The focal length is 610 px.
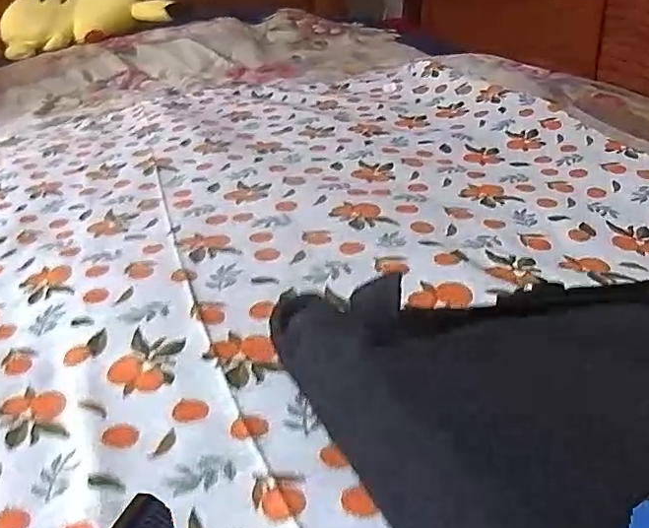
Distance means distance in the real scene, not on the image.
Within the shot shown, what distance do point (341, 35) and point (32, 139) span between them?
2.958ft

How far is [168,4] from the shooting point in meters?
1.462

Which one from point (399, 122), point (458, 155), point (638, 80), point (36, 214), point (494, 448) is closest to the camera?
point (494, 448)

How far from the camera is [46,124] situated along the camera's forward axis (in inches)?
37.64

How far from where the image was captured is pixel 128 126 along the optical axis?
2.905 feet

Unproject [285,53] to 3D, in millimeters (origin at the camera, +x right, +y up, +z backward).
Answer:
(-106, 520, -1438)

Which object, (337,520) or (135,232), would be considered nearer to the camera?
(337,520)

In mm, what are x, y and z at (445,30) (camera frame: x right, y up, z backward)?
(316, 654, -1567)

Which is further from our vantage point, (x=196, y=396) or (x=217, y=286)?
(x=217, y=286)

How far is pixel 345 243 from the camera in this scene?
0.494 meters

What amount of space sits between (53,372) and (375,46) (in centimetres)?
128.1

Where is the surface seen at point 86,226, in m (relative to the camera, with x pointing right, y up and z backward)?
(-0.233, 0.041, -0.560)

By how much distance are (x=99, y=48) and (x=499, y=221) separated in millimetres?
1238

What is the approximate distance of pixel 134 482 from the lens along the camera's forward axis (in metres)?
0.270

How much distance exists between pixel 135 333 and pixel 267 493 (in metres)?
0.172

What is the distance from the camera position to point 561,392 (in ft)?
0.653

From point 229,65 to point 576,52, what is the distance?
759 mm

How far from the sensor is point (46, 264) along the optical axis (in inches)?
19.18

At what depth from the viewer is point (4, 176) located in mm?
710

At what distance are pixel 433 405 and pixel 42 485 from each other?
199 millimetres

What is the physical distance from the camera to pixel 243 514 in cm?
25.1

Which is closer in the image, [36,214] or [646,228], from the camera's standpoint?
[646,228]

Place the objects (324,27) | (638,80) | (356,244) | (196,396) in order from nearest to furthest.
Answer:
(196,396) < (356,244) < (638,80) < (324,27)
